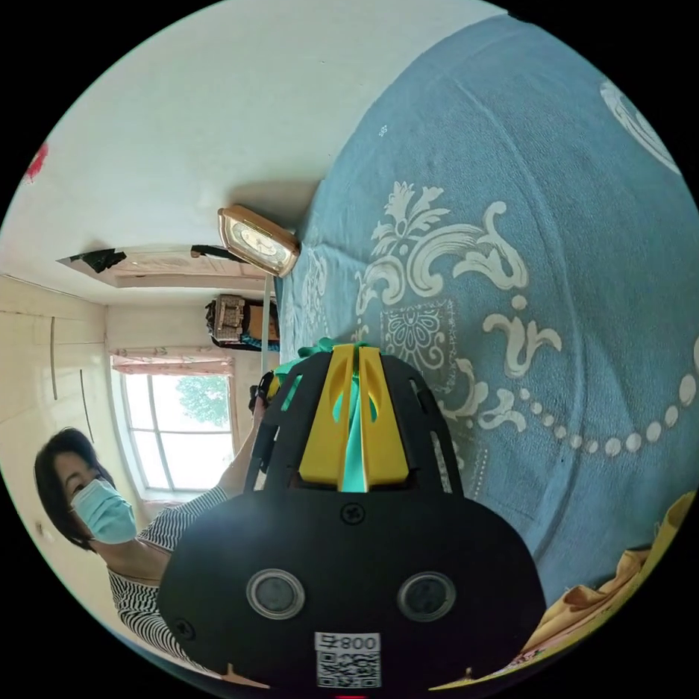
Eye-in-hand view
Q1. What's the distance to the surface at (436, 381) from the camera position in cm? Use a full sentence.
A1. The surface at (436, 381) sits 18.7 cm from the camera.

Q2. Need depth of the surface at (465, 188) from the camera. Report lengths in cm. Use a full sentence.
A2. The estimated depth of the surface at (465, 188) from the camera is 13.9 cm.

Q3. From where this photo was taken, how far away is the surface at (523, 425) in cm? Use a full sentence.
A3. The camera sees the surface at (523, 425) at a depth of 10.7 cm.

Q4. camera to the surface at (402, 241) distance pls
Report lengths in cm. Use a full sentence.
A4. The distance from the camera to the surface at (402, 241) is 22.5 cm.

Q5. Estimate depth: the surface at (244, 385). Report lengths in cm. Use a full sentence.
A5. The camera is separated from the surface at (244, 385) by 302.8 cm.

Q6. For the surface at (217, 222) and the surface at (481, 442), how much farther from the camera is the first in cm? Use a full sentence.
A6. Relative to the surface at (481, 442), the surface at (217, 222) is further back by 59.9 cm.

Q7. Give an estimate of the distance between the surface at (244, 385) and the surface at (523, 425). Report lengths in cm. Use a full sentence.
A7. The 3D distance between the surface at (244, 385) and the surface at (523, 425) comes to 345.2 cm.

